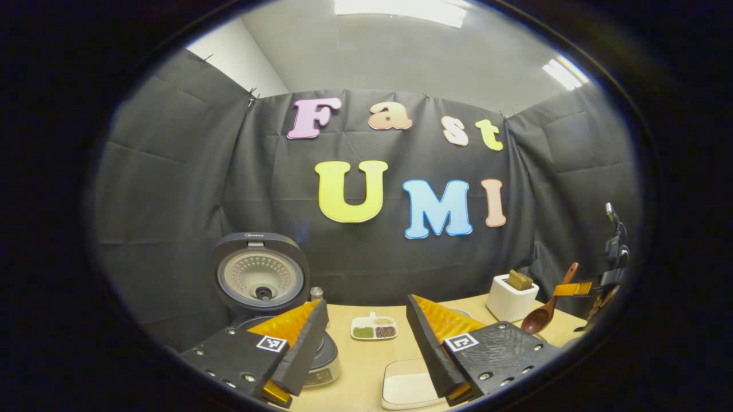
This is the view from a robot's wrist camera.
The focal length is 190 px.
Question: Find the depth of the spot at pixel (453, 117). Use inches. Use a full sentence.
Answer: From the lens, the spot at pixel (453, 117) is about 39.5 inches away.

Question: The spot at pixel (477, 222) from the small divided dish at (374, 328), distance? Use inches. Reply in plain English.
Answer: Straight-line distance, the spot at pixel (477, 222) to the small divided dish at (374, 328): 31.2 inches.

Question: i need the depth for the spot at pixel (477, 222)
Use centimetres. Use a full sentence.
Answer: The spot at pixel (477, 222) is at a depth of 87.5 centimetres.

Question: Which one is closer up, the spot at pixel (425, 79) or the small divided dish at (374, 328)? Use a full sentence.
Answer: Of the two, the spot at pixel (425, 79) and the small divided dish at (374, 328), the one nearest the camera is the small divided dish at (374, 328).

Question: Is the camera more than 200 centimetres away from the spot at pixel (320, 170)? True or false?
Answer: False

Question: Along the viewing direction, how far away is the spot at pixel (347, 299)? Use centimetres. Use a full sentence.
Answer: The camera sees the spot at pixel (347, 299) at a depth of 80.5 centimetres.

